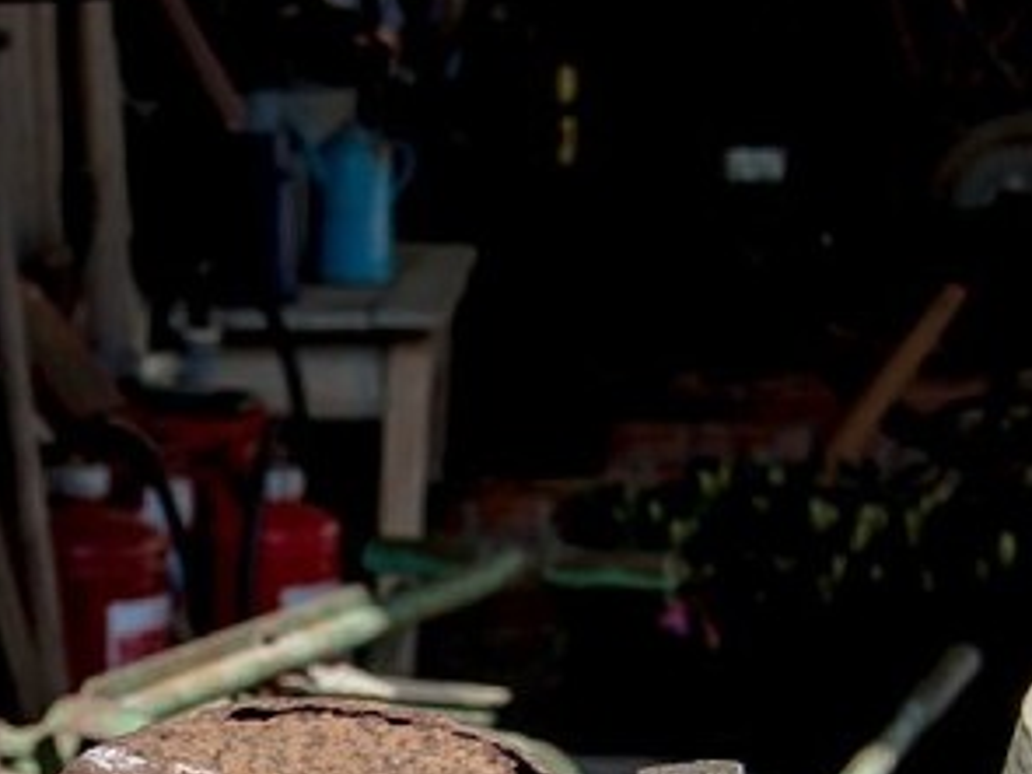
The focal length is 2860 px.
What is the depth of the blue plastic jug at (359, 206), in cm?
606.2
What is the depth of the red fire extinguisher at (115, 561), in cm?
391.6
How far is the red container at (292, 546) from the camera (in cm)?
416.4
